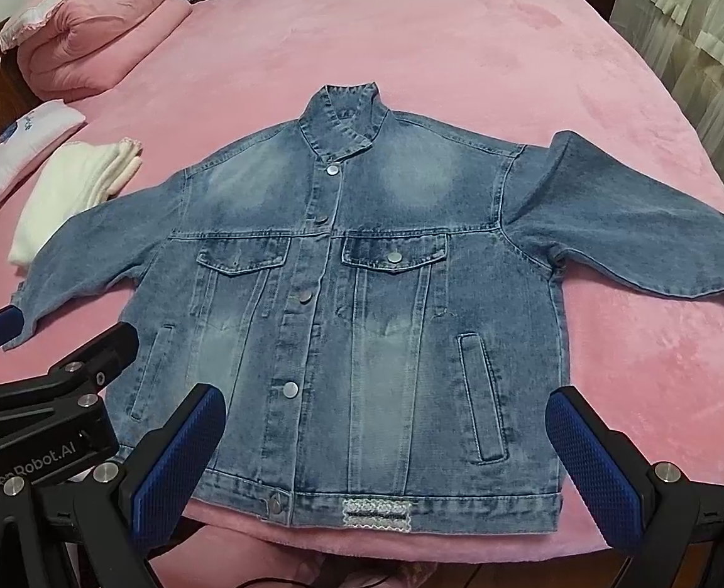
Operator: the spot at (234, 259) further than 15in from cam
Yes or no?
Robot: yes
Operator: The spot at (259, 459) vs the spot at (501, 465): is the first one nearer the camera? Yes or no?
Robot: no
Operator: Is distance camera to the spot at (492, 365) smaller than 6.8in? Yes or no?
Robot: no
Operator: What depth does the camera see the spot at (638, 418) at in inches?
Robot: Somewhere near 14.2in.
